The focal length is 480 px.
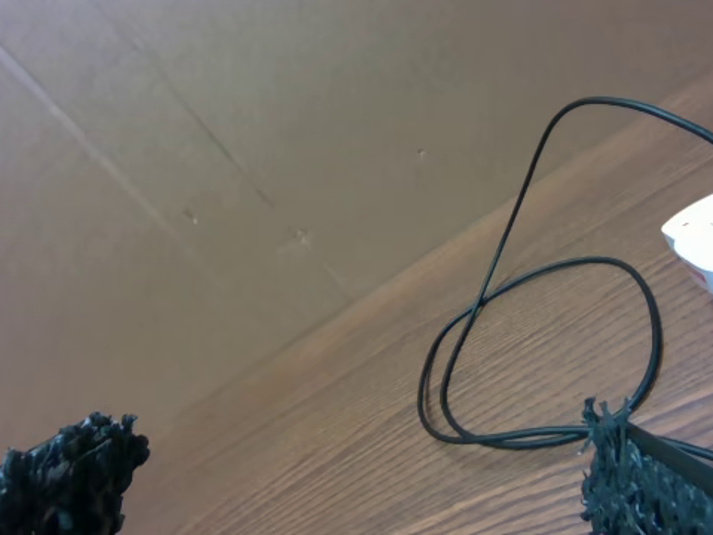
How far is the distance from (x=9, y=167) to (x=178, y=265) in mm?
251

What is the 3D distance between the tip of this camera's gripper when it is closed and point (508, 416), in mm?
271

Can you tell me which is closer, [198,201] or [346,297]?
[198,201]

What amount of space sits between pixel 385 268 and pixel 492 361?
286mm

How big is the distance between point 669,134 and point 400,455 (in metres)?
0.407

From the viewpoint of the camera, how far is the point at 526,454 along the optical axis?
0.996 feet

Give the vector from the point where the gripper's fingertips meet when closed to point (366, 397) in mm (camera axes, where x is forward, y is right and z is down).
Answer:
(378, 8, 93)

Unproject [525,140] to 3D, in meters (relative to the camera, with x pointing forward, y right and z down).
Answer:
(0.572, 0.203, -0.152)

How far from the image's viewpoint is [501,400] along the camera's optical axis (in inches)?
13.86

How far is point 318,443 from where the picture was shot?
1.531 ft

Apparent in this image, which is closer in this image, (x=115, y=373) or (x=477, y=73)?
(x=477, y=73)

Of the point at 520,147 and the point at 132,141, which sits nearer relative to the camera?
the point at 520,147

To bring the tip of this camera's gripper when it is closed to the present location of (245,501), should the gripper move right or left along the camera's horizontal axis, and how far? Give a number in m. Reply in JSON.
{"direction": "left", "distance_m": 0.110}

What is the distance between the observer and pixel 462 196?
1.994ft

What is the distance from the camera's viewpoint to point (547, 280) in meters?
0.425

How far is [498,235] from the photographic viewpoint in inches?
21.64

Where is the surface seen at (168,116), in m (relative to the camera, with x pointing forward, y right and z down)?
(0.597, -0.232, -0.187)

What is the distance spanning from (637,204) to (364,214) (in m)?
0.317

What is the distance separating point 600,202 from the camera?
1.517 ft

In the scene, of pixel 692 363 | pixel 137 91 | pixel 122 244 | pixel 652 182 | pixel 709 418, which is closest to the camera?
pixel 709 418

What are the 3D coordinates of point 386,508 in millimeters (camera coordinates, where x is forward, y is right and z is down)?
(346, 22, 173)

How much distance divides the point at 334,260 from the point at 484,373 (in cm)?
31.9

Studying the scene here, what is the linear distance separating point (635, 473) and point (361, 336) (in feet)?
1.656

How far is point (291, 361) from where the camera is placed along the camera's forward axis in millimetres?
664

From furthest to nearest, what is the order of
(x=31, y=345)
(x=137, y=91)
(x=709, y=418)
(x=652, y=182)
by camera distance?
(x=31, y=345)
(x=137, y=91)
(x=652, y=182)
(x=709, y=418)

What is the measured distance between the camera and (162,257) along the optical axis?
68.0 centimetres

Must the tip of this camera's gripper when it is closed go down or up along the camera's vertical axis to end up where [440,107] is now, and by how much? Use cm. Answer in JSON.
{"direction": "up", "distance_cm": 22.3}
